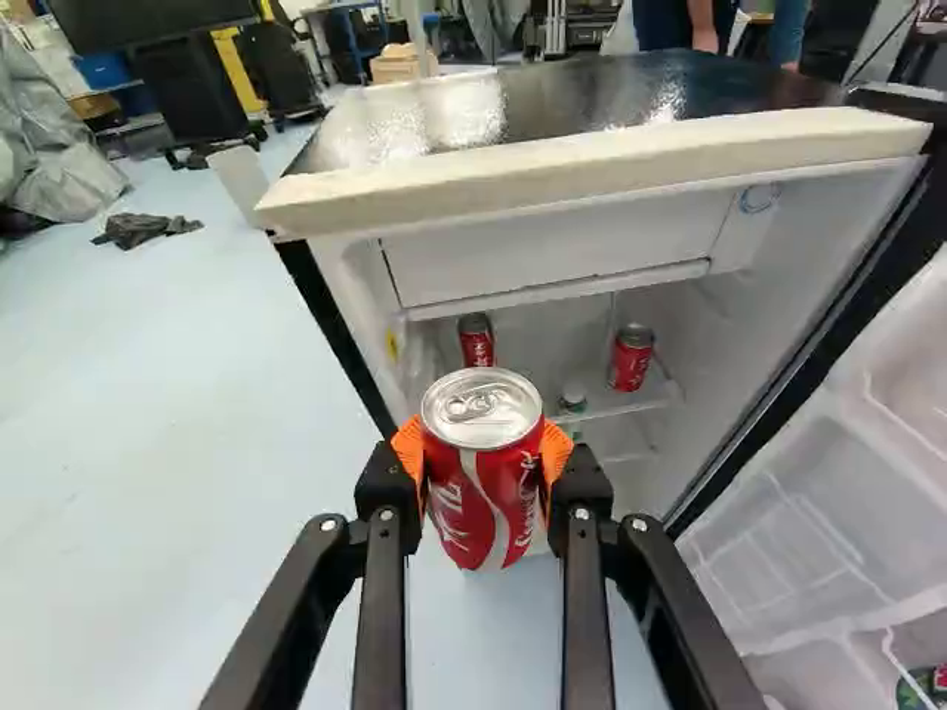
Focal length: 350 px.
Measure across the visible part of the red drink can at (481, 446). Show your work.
Actual span ≈ 12.4 cm
Opposite edges: (481, 367), (481, 567)
Span in the image = 567 - 367 = 200 px
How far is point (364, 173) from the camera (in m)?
0.226
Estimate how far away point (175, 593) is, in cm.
80.6
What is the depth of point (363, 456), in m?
1.024
